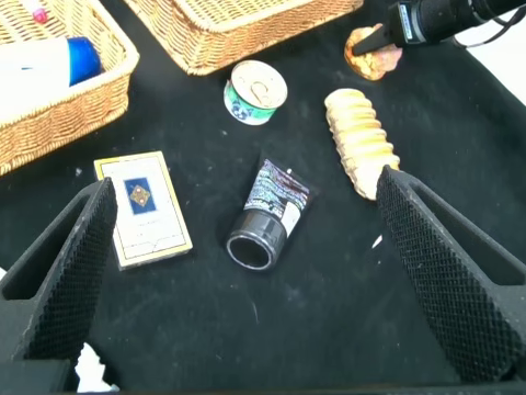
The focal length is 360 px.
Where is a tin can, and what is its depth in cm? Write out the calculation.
Position in the image: (254, 88)
Edges: (232, 115), (273, 68)
Apparent size = √((273 - 232)² + (115 - 68)²) = 62 px
Real size ≈ 7.0 cm
Depth = focal length · real size / apparent size = 360 · 7.0 / 62 = 40.6 cm
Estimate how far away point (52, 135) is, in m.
0.298
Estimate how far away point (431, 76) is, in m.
0.560
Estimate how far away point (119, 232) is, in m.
0.289
